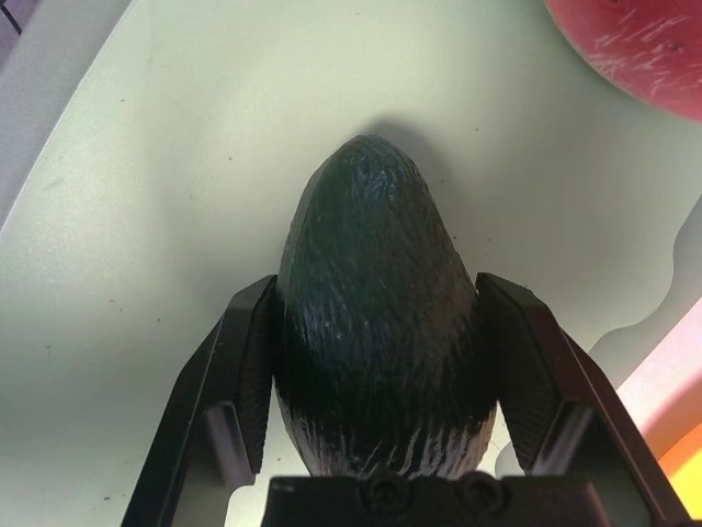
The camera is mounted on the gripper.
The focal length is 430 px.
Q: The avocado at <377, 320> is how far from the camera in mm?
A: ~91 millimeters
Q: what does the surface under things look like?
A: pale, smooth, with a few dark specks
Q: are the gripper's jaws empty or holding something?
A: holding something
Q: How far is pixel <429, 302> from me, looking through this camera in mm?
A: ~93 millimeters
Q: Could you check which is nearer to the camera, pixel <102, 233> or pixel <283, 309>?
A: pixel <283, 309>
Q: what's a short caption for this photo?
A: robot gripper around a dark avocado
